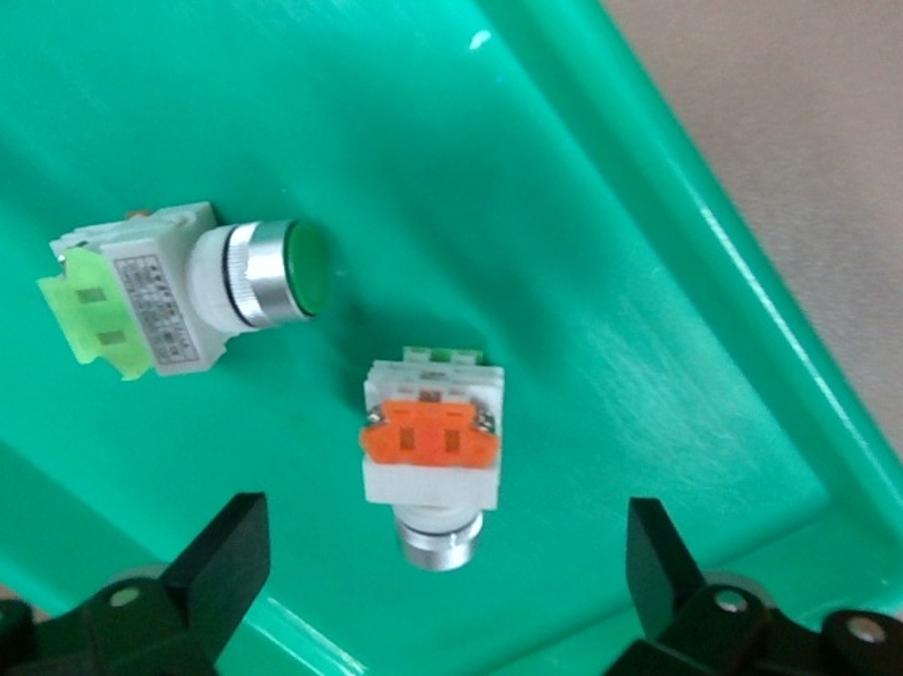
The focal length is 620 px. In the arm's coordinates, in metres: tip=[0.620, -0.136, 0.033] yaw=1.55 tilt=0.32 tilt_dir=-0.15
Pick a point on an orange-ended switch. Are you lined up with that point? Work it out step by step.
Orange-ended switch: at (430, 434)
Spot straight below the gripper: (451, 513)
Error right in the picture ≈ -0.005 m
Error up in the picture ≈ 0.028 m
Picture right, in the arm's axes = (cos(yaw), sin(yaw)) = (cos(1.55), sin(1.55)) = (0.021, 1.000)
Picture up, in the arm's axes = (-sin(yaw), cos(yaw)) = (-1.000, 0.021)
Move = error right · picture right + error up · picture up = -0.005 · (0.021, 1.000) + 0.028 · (-1.000, 0.021) = (-0.028, -0.004) m
New position = tip + move = (0.620, -0.136) + (-0.028, -0.004) = (0.592, -0.140) m
Distance to move = √((-0.028)² + (-0.004)²) = 0.028 m
Lined up (within 0.02 m)? 0.028 ≥ 0.02, so no
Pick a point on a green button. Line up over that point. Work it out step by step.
Green button: at (308, 272)
Spot straight below the gripper: (451, 513)
Error right in the picture ≈ -0.035 m
Error up in the picture ≈ 0.068 m
Picture right, in the arm's axes = (cos(yaw), sin(yaw)) = (cos(1.55), sin(1.55)) = (0.021, 1.000)
Picture up, in the arm's axes = (-sin(yaw), cos(yaw)) = (-1.000, 0.021)
Move = error right · picture right + error up · picture up = -0.035 · (0.021, 1.000) + 0.068 · (-1.000, 0.021) = (-0.069, -0.034) m
New position = tip + move = (0.620, -0.136) + (-0.069, -0.034) = (0.551, -0.170) m
Distance to move = √((-0.069)² + (-0.034)²) = 0.077 m
Lined up before the move (within 0.02 m)? 0.077 ≥ 0.02, so no
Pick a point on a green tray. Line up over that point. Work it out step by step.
Green tray: at (416, 84)
Spot straight below the gripper: (451, 513)
Error right in the picture ≈ -0.006 m
Error up in the picture ≈ 0.112 m
Picture right, in the arm's axes = (cos(yaw), sin(yaw)) = (cos(1.55), sin(1.55)) = (0.021, 1.000)
Picture up, in the arm's axes = (-sin(yaw), cos(yaw)) = (-1.000, 0.021)
Move = error right · picture right + error up · picture up = -0.006 · (0.021, 1.000) + 0.112 · (-1.000, 0.021) = (-0.112, -0.004) m
New position = tip + move = (0.620, -0.136) + (-0.112, -0.004) = (0.508, -0.140) m
Distance to move = √((-0.112)² + (-0.004)²) = 0.112 m
Lined up before the move (within 0.02 m)? 0.112 ≥ 0.02, so no
